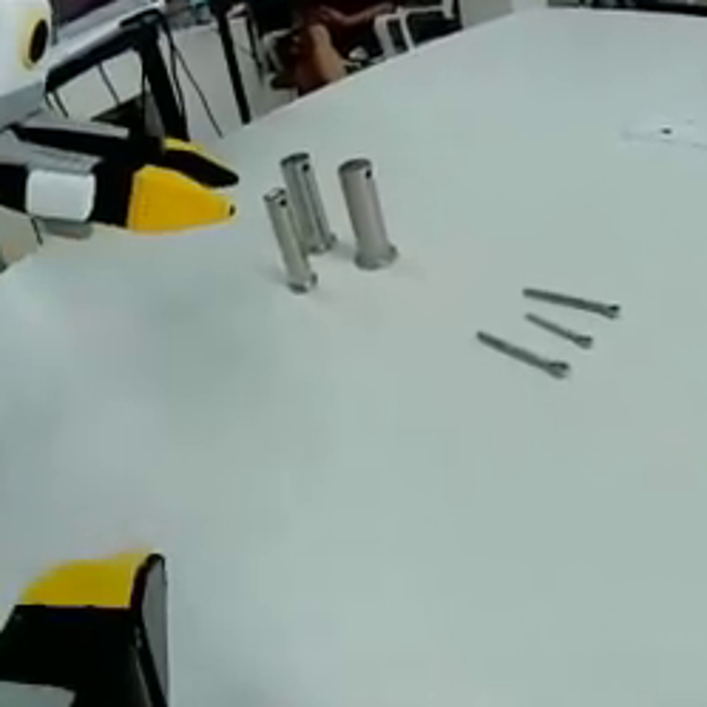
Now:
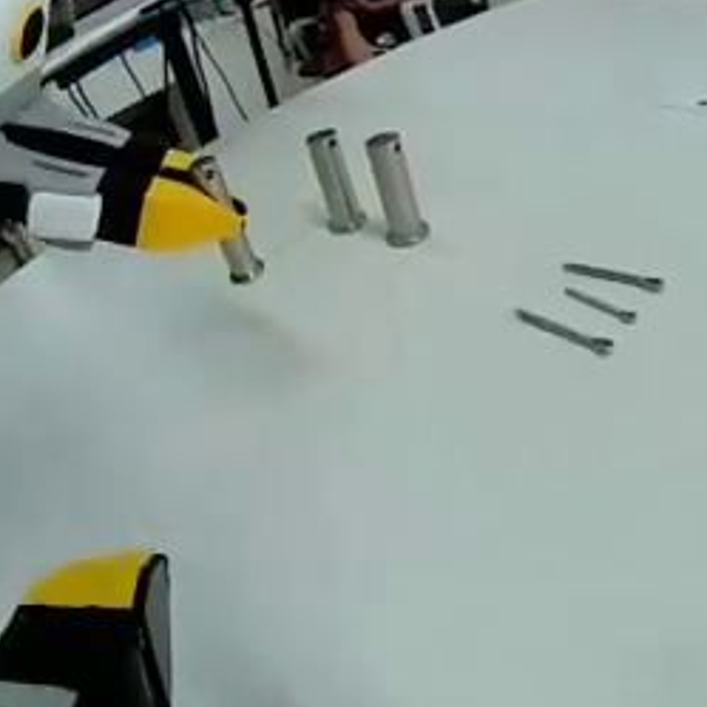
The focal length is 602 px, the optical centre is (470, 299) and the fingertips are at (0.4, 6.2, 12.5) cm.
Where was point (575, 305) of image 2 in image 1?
[534, 330]
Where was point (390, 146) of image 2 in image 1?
[361, 172]
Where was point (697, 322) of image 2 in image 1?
[659, 346]
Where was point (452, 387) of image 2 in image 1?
[418, 406]
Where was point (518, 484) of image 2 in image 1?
[480, 499]
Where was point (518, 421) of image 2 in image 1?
[480, 440]
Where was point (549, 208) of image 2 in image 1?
[516, 232]
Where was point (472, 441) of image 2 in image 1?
[437, 458]
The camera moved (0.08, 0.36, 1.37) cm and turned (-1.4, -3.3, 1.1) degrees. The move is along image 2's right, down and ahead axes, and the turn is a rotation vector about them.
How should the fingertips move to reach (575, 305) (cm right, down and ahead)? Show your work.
Same point in image 1: (534, 330)
Lens distortion: small
Without the rotation = (534, 330) rotated by (1.4, 3.3, -1.1) degrees = (570, 314)
Parallax in y = 314 − 305 = 9 px, too small to triangulate
Estimated depth ≈ 27.9 cm
Right of the camera = (x − centre x) × depth ÷ focal length = (575 − 470) × 27.9 ÷ 602 = 4.9 cm
Down from the camera = (y − centre y) × depth ÷ focal length = (305 − 299) × 27.9 ÷ 602 = 0.3 cm
Offset = (right, down, depth) − fingertips = (4.9, 0.3, 27.9) − (0.4, 6.2, 12.5) = (4.5, -5.9, 15.4) cm
Between the fingers? no
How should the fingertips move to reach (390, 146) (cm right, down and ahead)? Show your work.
Same point in image 1: (361, 172)
Lens distortion: too large to triangulate
Estimated depth ≈ 31.8 cm
Right of the camera ≈ -4.4 cm
Down from the camera ≈ -8.4 cm
Offset = (right, down, depth) − fingertips = (-4.4, -8.4, 31.8) − (0.4, 6.2, 12.5) = (-4.8, -14.6, 19.3) cm
Between the fingers? no
